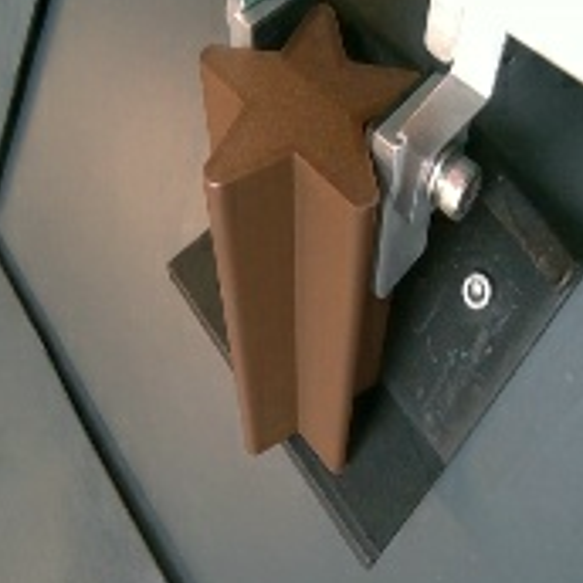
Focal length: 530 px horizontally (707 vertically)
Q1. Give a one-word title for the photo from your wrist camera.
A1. Star

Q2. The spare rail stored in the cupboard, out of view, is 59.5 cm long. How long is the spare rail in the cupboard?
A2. The spare rail is 59.5 cm long.

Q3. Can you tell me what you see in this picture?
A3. A brown star-shaped block stands upright on a dark plate beside metal brackets, over a grey surface.

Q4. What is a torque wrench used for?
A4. It is used to tighten a nut or bolt to a set torque.

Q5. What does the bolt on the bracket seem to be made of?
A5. It seems to be made of metal.

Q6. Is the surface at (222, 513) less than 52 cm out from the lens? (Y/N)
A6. Y.

